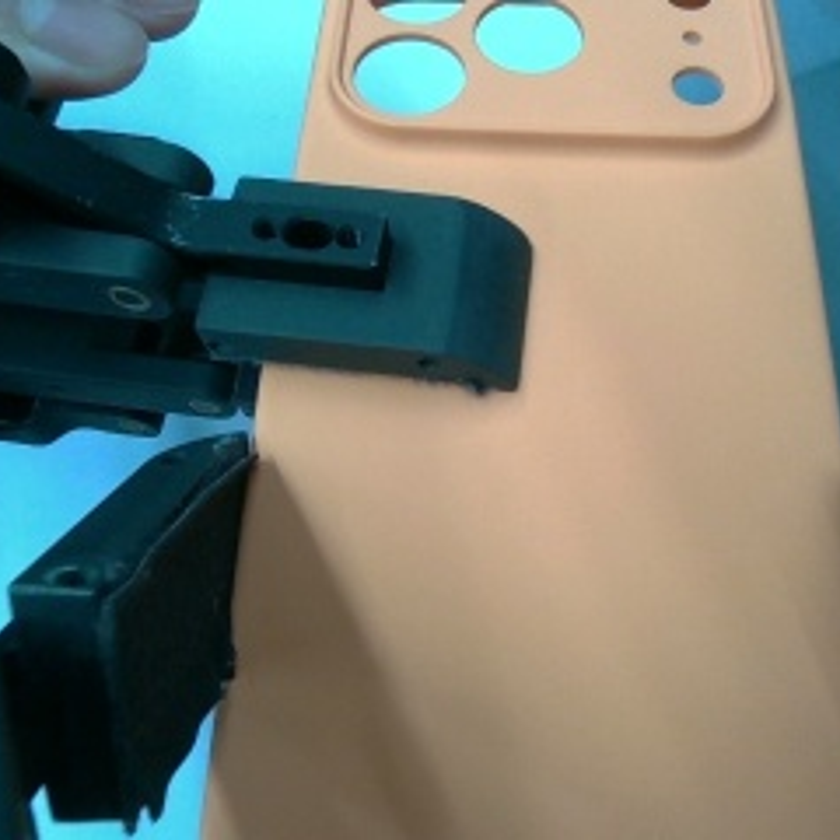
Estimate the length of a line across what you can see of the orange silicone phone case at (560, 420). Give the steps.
Actual size ≈ 6.4 cm
Endpoints: (260, 420), (838, 420)
Apparent size = 838 − 260 = 578 px
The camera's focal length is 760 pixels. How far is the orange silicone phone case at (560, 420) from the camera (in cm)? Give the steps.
Depth = focal length × actual size ÷ apparent size = 760 × 6.4 ÷ 578 = 8.4 cm
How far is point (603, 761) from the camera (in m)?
0.076
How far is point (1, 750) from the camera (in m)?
0.049
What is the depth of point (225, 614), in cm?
7.9
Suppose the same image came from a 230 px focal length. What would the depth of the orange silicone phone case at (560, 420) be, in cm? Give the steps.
Depth = focal length × actual size ÷ apparent size = 230 × 6.4 ÷ 578 = 2.5 cm
